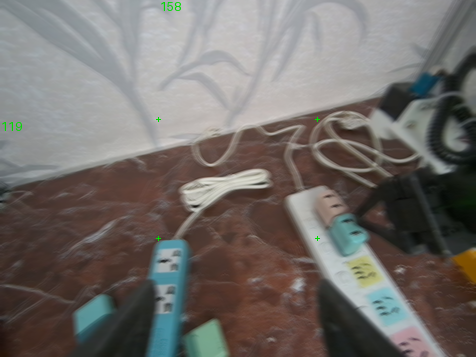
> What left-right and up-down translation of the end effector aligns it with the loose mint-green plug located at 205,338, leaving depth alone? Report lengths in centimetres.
Left 3.8cm, down 19.4cm.
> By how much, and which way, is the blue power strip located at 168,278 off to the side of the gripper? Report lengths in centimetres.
Left 9.8cm.
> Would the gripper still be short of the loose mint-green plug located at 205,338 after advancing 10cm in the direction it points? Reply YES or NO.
NO.
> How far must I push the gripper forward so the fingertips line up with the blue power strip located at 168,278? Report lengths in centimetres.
14.1cm.
